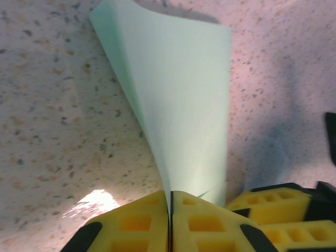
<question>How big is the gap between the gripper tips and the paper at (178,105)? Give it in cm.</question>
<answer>5.3</answer>
